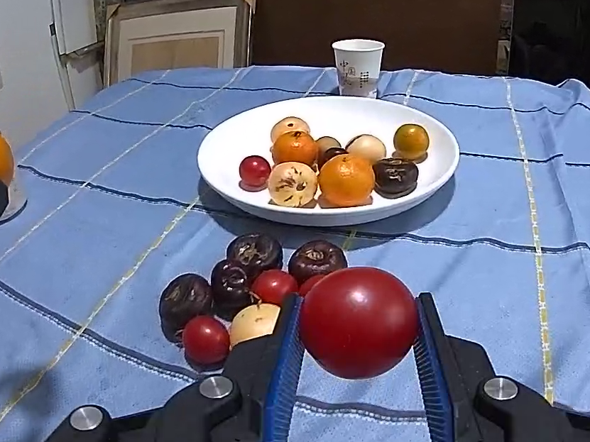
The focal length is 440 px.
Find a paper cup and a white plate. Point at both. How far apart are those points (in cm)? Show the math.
Paper cup: at (355, 56), depth ≈ 57.3 cm
White plate: at (343, 117), depth ≈ 52.1 cm
Gap across the image ≈ 9.6 cm
Depth gap = 57.3 - 52.1 = 5.2 cm
Total distance = √(gap across the image² + depth gap²) = √(9.6² + 5.2²) = 10.9 cm
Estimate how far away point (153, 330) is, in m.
0.264
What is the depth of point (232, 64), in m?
1.411
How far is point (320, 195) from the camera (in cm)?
39.0
